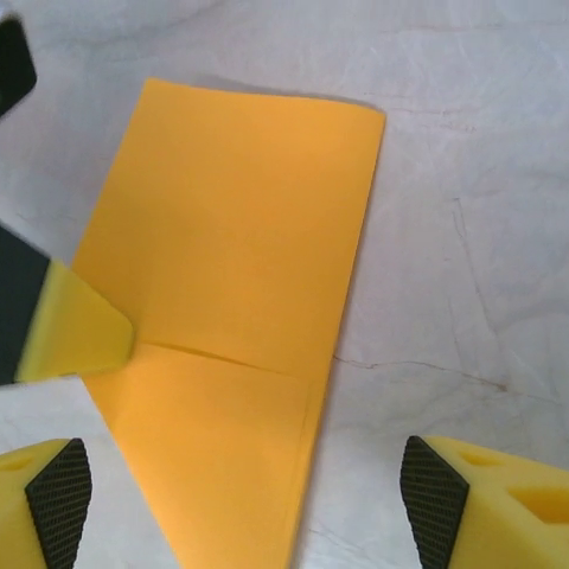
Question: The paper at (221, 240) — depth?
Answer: Approximately 17.5 centimeters.

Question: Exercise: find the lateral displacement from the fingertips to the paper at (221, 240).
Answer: 0.8 centimeters left.

